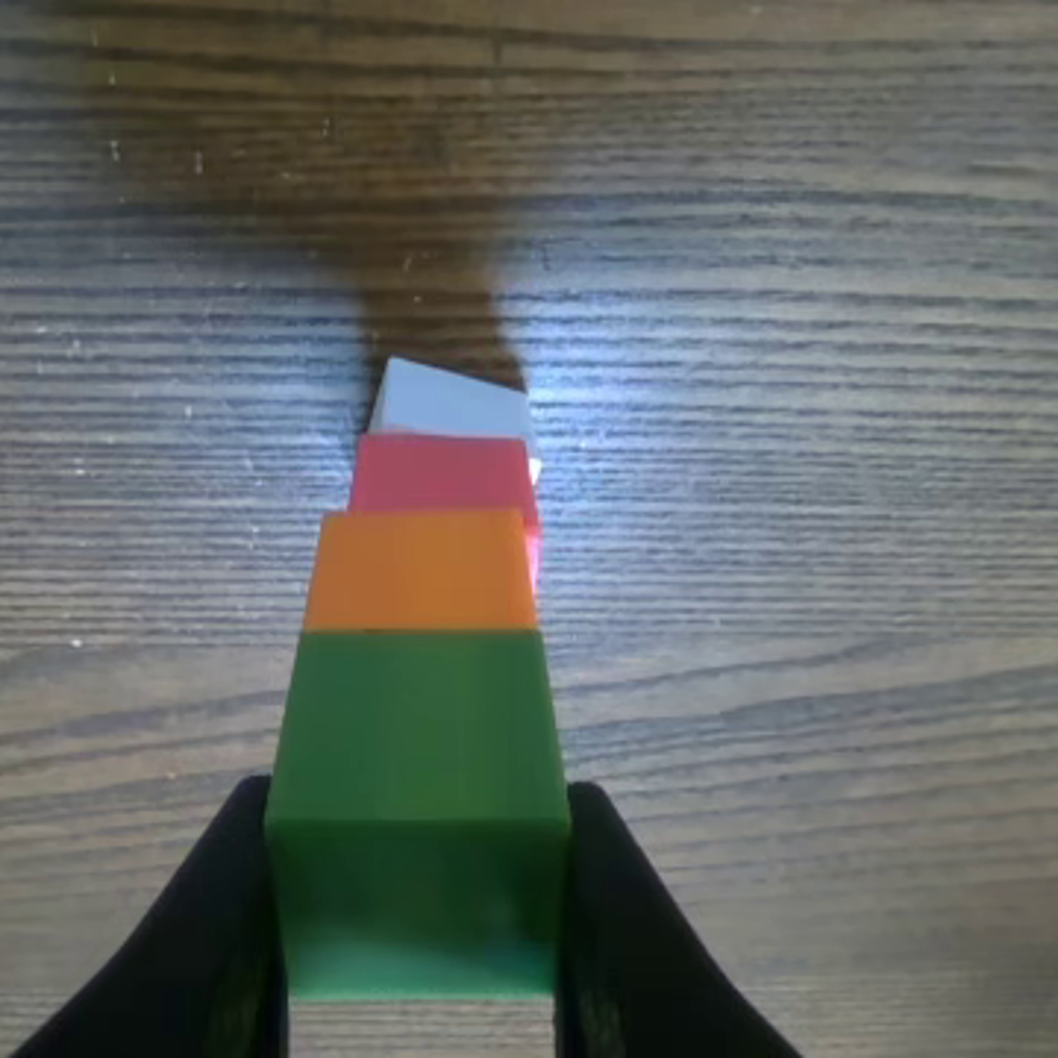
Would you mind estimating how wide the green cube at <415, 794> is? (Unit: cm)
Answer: 2.4 centimetres
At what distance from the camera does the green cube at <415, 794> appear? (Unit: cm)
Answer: 8.1 centimetres
